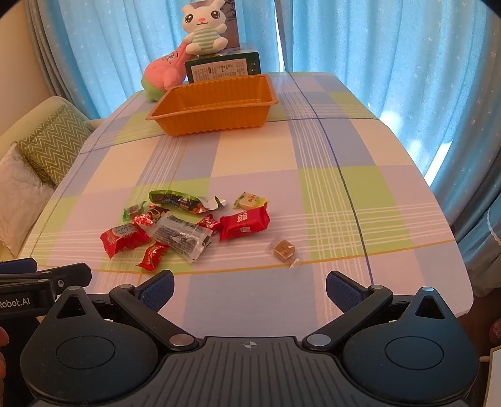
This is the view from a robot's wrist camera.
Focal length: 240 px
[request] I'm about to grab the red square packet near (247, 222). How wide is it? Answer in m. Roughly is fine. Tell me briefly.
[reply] Probably around 0.03 metres.
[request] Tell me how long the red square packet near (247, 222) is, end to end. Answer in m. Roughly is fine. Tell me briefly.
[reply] 0.06 metres, roughly.
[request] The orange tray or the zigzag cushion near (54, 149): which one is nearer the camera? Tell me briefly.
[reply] I'd say the orange tray.
